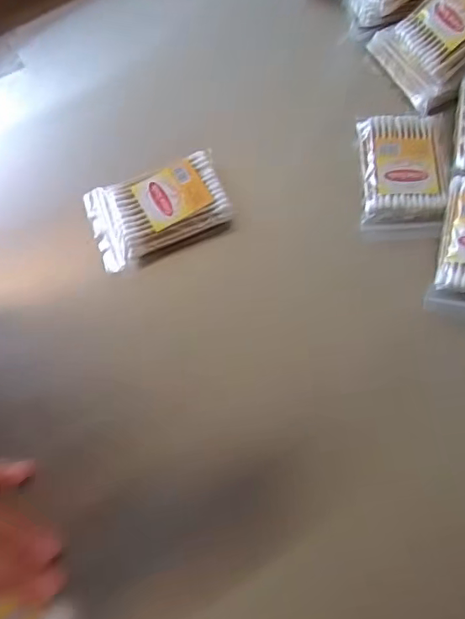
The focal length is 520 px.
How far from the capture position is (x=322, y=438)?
73.4 cm

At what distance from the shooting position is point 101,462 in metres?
0.670

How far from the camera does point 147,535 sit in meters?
0.660

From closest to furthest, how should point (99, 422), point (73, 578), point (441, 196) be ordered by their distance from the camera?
point (441, 196), point (73, 578), point (99, 422)

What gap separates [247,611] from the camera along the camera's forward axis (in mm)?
636

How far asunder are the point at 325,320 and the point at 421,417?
0.621ft

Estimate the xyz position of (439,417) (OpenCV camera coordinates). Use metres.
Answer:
(0.289, 0.151, 0.719)

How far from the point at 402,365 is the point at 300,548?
0.908ft

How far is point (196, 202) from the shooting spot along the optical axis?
0.338 meters

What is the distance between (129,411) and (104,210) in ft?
1.306

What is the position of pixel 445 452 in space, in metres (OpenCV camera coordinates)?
(0.290, 0.194, 0.703)

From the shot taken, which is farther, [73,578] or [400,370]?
[400,370]

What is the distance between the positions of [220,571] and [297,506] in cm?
12.7

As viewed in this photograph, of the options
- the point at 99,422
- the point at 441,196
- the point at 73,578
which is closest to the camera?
the point at 441,196

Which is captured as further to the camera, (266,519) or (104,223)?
(266,519)

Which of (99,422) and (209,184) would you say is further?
(99,422)

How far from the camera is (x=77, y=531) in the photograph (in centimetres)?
63.2

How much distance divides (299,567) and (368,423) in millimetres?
206

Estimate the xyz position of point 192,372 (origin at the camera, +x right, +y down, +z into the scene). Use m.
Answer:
(-0.054, 0.086, 0.723)

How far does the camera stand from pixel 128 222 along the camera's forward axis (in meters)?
0.340

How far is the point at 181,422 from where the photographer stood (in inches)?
28.08

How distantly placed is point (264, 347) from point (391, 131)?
1.429ft

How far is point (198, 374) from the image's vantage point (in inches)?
28.54
